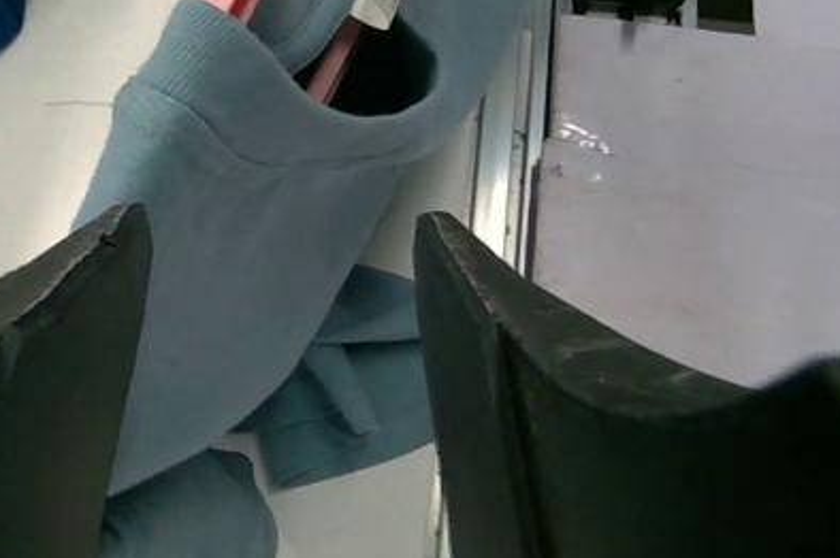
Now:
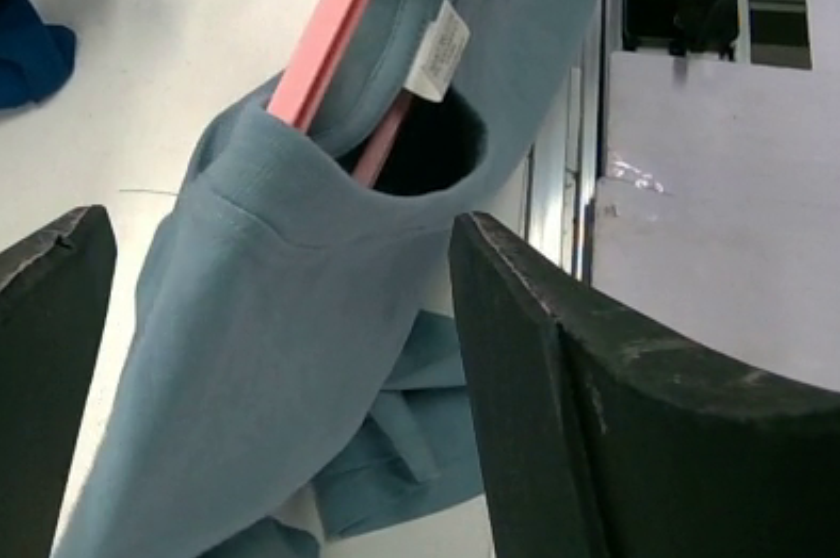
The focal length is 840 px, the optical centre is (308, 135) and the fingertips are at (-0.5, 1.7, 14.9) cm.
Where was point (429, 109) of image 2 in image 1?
[378, 40]
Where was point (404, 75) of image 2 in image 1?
[350, 1]
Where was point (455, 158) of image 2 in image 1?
[404, 90]
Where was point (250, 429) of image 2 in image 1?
[179, 353]
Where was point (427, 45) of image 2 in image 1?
out of view
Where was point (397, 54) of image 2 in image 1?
out of view
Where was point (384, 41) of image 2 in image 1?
out of view
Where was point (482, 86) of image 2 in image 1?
[432, 24]
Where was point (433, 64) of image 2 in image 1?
out of view
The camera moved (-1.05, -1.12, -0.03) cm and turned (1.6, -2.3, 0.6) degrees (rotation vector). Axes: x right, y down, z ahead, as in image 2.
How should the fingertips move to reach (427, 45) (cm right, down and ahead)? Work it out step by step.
Match in image 1: out of view, so can't triangulate
Estimated depth ≈ 24.2 cm
Right of the camera = (x − centre x) × depth / focal length = (427 − 308) × 24.2 / 840 = 3.4 cm
Down from the camera = (y − centre y) × depth / focal length = (45 − 135) × 24.2 / 840 = -2.6 cm
From the fingertips = (right, down, depth) − fingertips = (3.4, -2.6, 24.2) − (-0.5, 1.7, 14.9) = (3.9, -4.3, 9.3) cm
Between the fingers? no
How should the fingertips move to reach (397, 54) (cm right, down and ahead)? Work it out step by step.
Match in image 1: out of view, so can't triangulate
Estimated depth ≈ 23.3 cm
Right of the camera = (x − centre x) × depth / focal length = (397 − 308) × 23.3 / 840 = 2.5 cm
Down from the camera = (y − centre y) × depth / focal length = (54 − 135) × 23.3 / 840 = -2.2 cm
From the fingertips = (right, down, depth) − fingertips = (2.5, -2.2, 23.3) − (-0.5, 1.7, 14.9) = (3.0, -3.9, 8.4) cm
Between the fingers? no
